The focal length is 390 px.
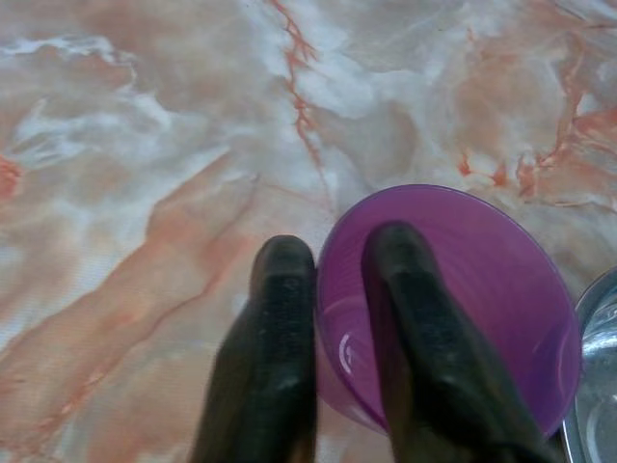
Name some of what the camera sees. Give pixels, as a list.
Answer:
- purple cup (462, 290)

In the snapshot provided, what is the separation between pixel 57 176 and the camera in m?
0.200

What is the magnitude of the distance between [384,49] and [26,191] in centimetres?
24.7

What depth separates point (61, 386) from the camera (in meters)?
0.158

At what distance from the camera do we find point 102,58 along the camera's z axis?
24.2cm

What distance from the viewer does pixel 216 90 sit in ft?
0.801

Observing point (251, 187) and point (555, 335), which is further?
point (251, 187)

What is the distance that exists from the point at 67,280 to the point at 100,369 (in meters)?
0.045

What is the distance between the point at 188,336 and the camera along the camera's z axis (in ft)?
0.574

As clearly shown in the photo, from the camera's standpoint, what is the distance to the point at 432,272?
8.0cm

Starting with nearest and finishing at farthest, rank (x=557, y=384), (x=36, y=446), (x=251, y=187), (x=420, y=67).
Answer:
1. (x=557, y=384)
2. (x=36, y=446)
3. (x=251, y=187)
4. (x=420, y=67)

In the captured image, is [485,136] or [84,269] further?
[485,136]

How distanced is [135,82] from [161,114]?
0.099 feet

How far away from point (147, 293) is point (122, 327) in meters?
0.018

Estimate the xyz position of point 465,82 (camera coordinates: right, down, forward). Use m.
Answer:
(0.113, -0.107, 0.286)

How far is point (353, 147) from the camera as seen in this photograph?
0.788 feet

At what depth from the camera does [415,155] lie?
0.245m

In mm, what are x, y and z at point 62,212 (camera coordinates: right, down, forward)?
(-124, -8, 192)
